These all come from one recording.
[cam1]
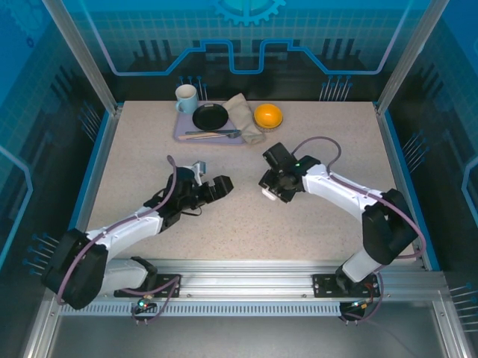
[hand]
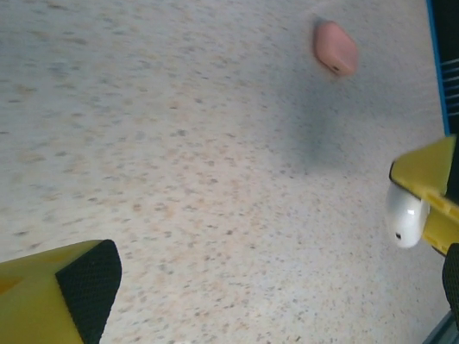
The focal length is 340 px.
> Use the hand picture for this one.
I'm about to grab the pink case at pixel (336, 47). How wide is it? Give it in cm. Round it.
About 6 centimetres across.
